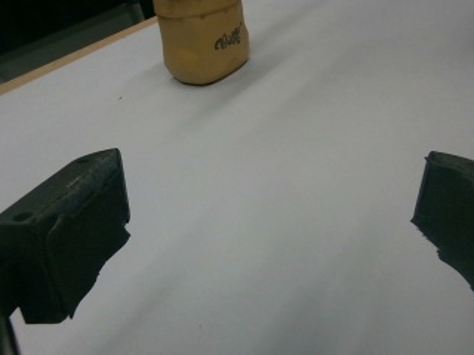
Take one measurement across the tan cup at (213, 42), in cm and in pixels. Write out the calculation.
True size ≈ 7.9 cm
Opposite edges: (162, 42), (248, 42)
Size in pixels = 248 - 162 = 86 px
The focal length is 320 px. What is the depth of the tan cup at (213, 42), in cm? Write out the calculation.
Distance from the camera = focal length × true size / size in pixels = 320 × 7.9 / 86 = 29.4 cm
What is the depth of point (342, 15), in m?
0.389
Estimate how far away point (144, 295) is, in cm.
15.3
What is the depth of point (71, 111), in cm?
30.2
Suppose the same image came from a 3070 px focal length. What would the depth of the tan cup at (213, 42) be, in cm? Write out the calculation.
Distance from the camera = focal length × true size / size in pixels = 3070 × 7.9 / 86 = 282.0 cm
